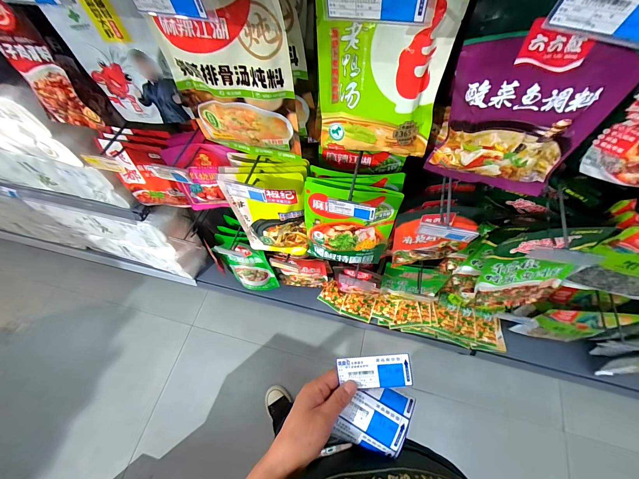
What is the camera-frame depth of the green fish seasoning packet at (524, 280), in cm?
68.4
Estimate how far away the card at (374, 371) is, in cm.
35.5
